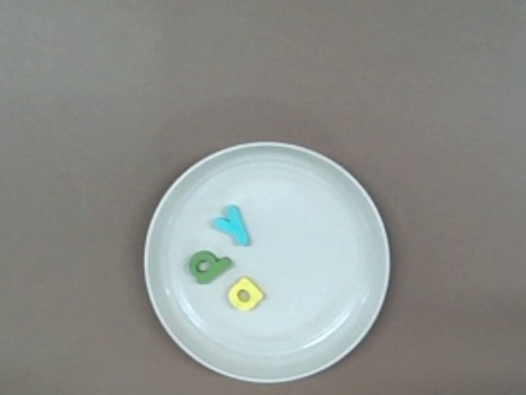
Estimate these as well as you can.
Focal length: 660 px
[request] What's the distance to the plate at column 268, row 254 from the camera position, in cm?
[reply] 55.4
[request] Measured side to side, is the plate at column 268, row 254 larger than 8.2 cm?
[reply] yes
